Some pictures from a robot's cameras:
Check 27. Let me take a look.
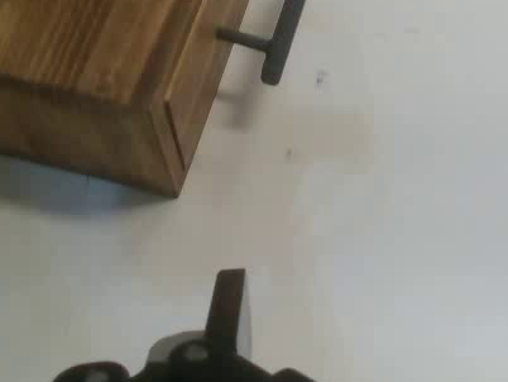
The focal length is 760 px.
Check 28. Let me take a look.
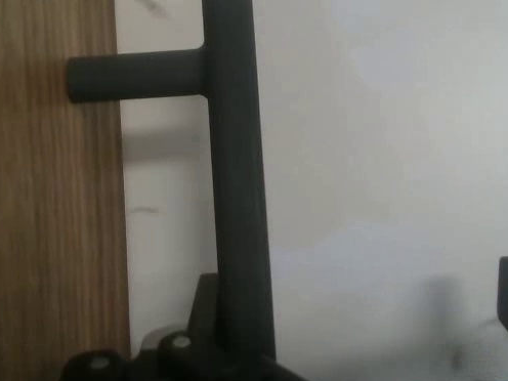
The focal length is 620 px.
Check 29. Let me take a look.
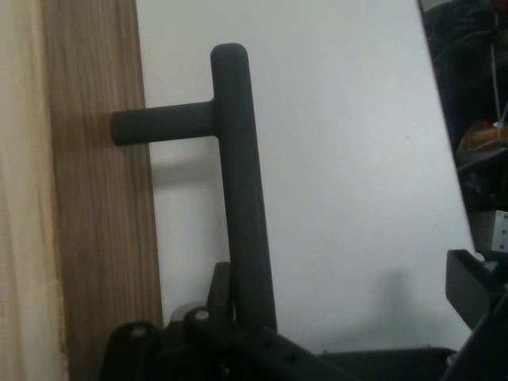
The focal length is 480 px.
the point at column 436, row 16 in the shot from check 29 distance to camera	0.65 metres
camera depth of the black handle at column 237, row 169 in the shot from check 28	0.16 metres
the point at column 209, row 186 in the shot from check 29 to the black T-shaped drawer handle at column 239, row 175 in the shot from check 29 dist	0.09 metres
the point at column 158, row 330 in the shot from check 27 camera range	0.55 metres
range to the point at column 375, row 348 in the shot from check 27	0.54 metres
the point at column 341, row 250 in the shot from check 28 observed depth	0.24 metres
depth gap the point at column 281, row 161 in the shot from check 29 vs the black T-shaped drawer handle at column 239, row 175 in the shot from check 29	0.09 metres
